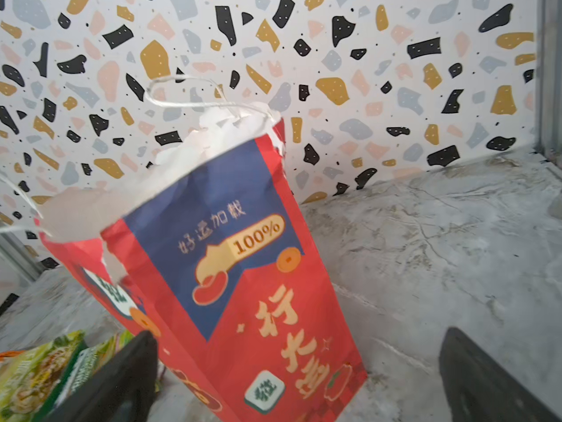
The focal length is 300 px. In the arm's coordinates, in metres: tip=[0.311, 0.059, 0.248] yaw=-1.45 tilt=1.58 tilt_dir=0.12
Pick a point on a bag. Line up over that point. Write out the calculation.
Bag: at (231, 261)
Spot straight below the gripper: below the picture
Gap right in the picture ≈ -0.061 m
Gap up in the picture ≈ 0.098 m
Picture right, in the arm's axes = (cos(yaw), sin(yaw)) = (cos(-1.45), sin(-1.45)) = (0.121, -0.993)
Picture up, in the arm's axes = (-sin(yaw), cos(yaw)) = (0.993, 0.121)
Move = gap right × picture right + gap up × picture up = -0.061 × (0.121, -0.993) + 0.098 × (0.993, 0.121) = (0.090, 0.072) m
Target = tip + move = (0.311, 0.059) + (0.090, 0.072) = (0.401, 0.131) m
Distance to move = √(0.090² + 0.072²) = 0.115 m
Lined up already (within 0.02 m)? 0.115 ≥ 0.02, so no
